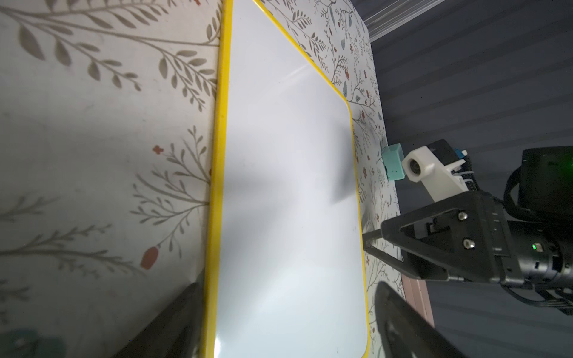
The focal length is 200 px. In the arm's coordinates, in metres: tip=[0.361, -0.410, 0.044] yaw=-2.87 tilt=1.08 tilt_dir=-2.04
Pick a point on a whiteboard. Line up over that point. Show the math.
Whiteboard: pixel (288, 185)
Spot straight below the gripper: (241, 281)
Error right in the image ≈ 0.044 m
Error up in the image ≈ 0.059 m
Image right, in the arm's axes = (cos(yaw), sin(yaw)) = (cos(-2.87), sin(-2.87)) = (-0.963, -0.268)
Image up, in the arm's axes = (-sin(yaw), cos(yaw)) = (0.268, -0.963)
Move = error right × image right + error up × image up = 0.044 × (-0.963, -0.268) + 0.059 × (0.268, -0.963) = (-0.027, -0.069) m
New position = tip + move = (0.361, -0.410) + (-0.027, -0.069) = (0.334, -0.479) m
Distance to move = √((-0.027)² + (-0.069)²) = 0.074 m
Lined up to begin with (within 0.02 m)? 0.074 ≥ 0.02, so no
